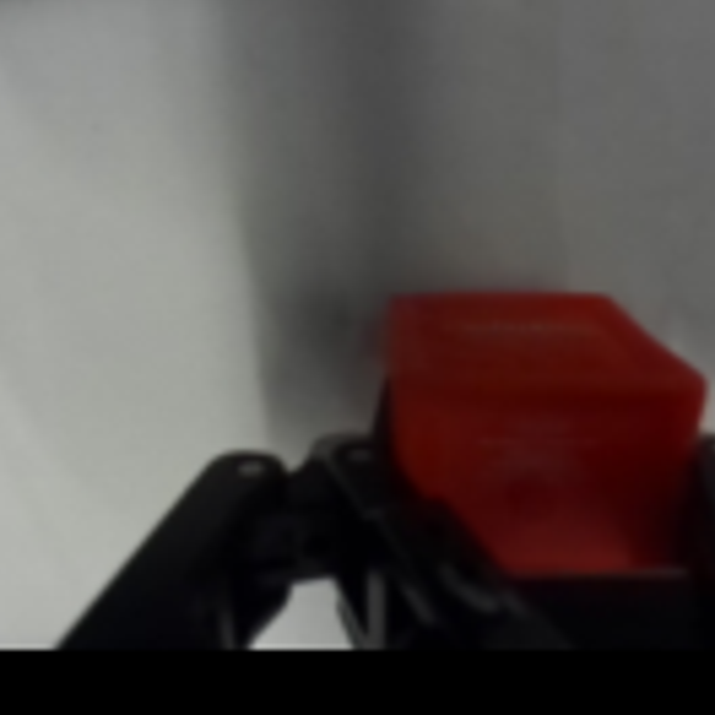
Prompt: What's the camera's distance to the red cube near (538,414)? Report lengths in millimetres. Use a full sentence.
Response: The red cube near (538,414) has a depth from the camera of 110 millimeters.

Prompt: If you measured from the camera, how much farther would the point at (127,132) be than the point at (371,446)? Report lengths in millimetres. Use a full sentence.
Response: Along the depth axis, the point at (127,132) lies beyond the point at (371,446) by 42 millimeters.

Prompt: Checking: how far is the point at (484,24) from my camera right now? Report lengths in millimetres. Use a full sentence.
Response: In camera coordinates, the point at (484,24) has a depth of 149 millimeters.

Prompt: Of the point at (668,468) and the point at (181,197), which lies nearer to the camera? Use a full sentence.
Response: Looking at the point at (668,468) and the point at (181,197), what sits nearer the lens is the point at (668,468).

